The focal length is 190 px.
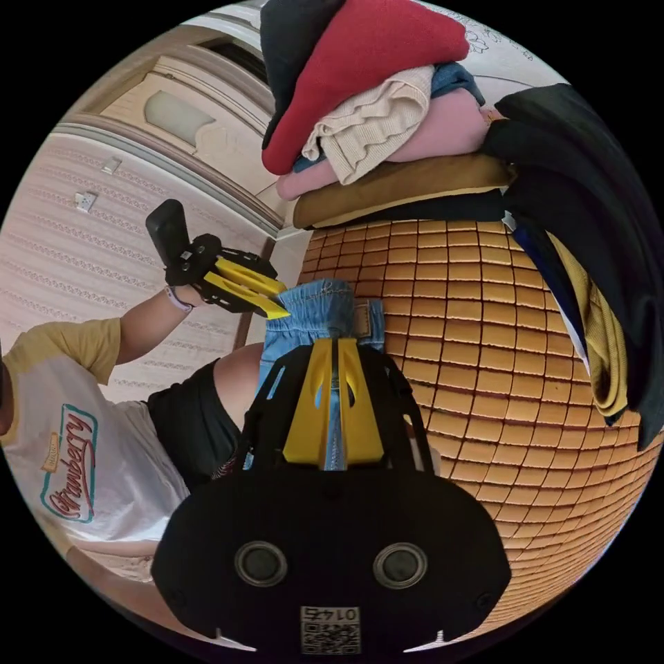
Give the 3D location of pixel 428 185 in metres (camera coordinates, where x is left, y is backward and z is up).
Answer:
(-0.141, -0.213, 0.224)

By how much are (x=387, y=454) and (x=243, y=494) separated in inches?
1.86

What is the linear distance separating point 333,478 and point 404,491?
0.068 ft

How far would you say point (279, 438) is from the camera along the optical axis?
62 millimetres

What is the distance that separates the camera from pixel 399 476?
0.150 feet

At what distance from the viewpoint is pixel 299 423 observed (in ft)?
0.224

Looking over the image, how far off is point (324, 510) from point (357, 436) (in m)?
0.029

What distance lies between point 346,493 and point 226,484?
35 millimetres

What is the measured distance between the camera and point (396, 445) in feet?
0.196

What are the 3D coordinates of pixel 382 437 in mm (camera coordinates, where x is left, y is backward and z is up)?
(-18, -63, -35)

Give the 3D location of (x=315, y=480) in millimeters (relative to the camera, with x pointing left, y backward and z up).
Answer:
(5, -46, -40)

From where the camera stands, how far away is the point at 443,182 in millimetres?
201

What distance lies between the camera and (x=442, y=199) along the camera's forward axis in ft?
0.680

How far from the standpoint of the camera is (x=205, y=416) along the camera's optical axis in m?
0.248

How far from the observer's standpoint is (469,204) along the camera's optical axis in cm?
18.3

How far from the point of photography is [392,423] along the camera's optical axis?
0.067 m
